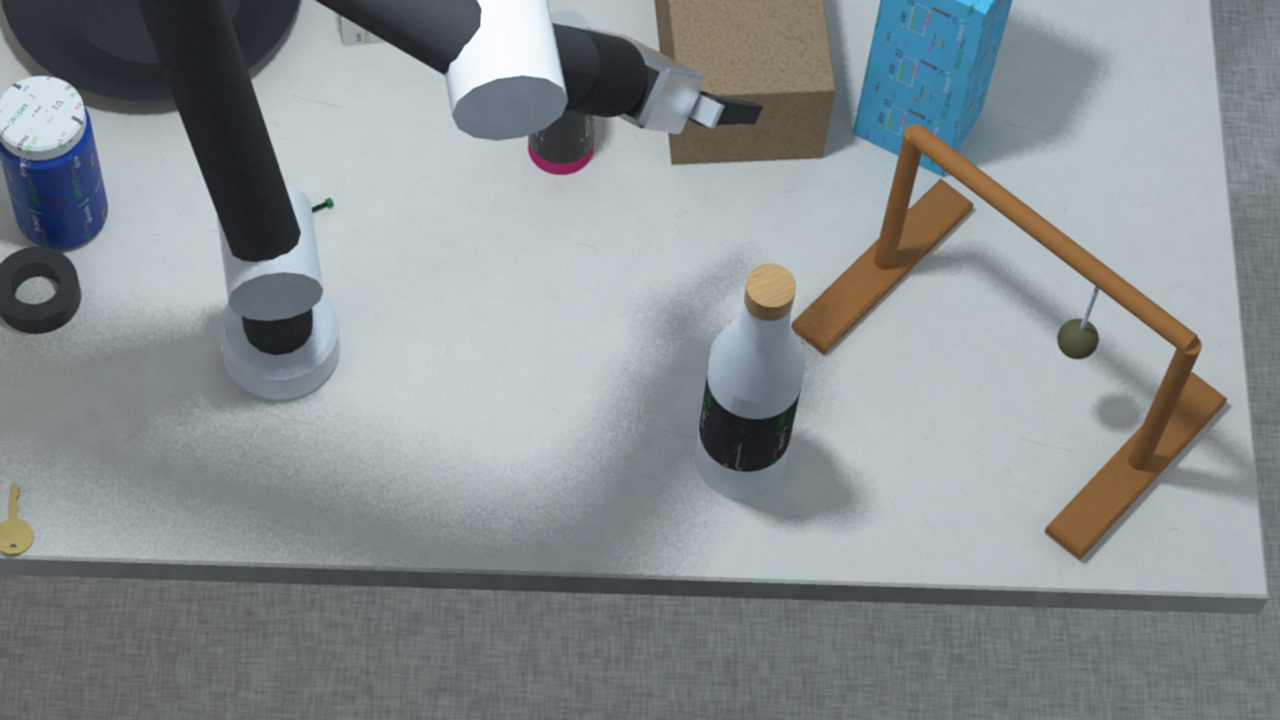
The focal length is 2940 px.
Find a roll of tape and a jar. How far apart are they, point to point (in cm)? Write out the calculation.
Roll of tape: at (44, 311), depth ≈ 196.0 cm
Jar: at (51, 163), depth ≈ 190.8 cm
Difference across the image ≈ 9.6 cm
Depth difference = 196.0 − 190.8 = 5.2 cm
Straight-line distance = √(difference across the image² + depth difference²) = √(9.6² + 5.2²) = 10.9 cm
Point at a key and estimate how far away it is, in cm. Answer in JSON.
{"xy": [15, 529], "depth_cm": 190.0}
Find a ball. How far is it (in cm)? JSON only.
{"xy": [1077, 339], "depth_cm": 189.1}
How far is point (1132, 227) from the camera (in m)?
2.056
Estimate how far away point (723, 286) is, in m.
2.017
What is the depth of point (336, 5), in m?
1.498
